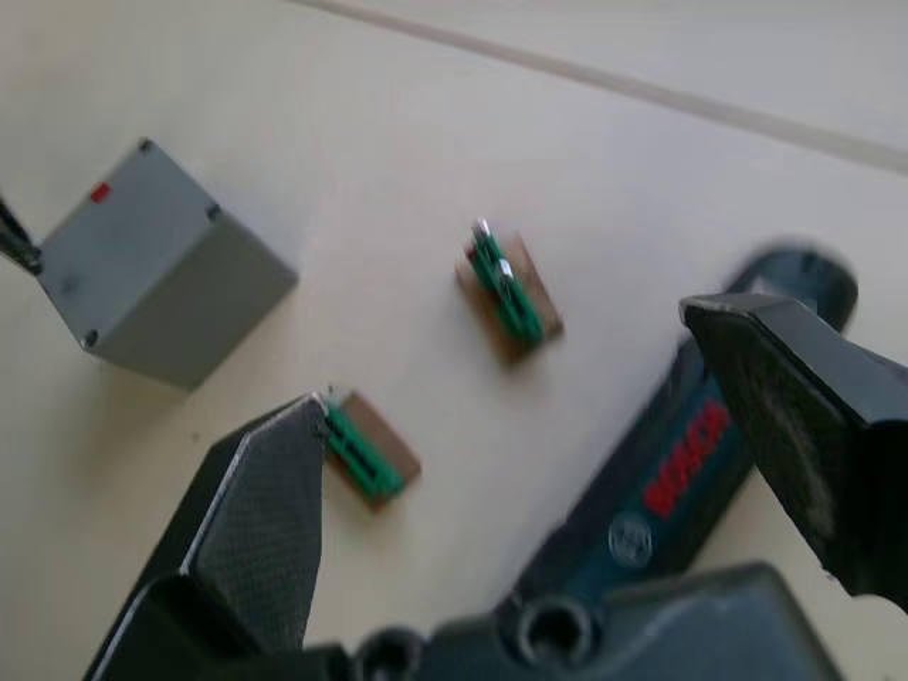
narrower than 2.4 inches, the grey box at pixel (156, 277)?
No.
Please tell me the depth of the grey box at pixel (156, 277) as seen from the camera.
Depth: 8 inches.
